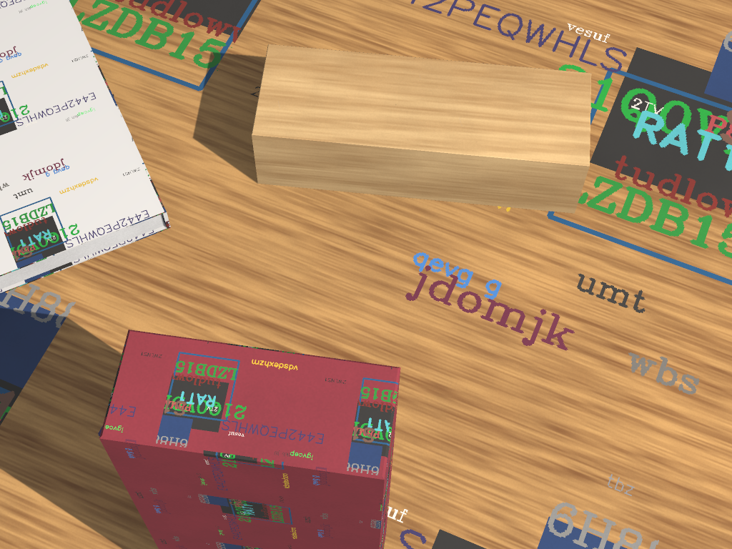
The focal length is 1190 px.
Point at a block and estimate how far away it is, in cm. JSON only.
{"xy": [422, 128], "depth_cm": 59.1}
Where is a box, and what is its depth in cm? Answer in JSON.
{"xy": [252, 444], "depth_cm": 36.2}
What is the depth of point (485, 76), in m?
0.606
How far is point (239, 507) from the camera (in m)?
0.407
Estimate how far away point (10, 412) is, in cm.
56.6
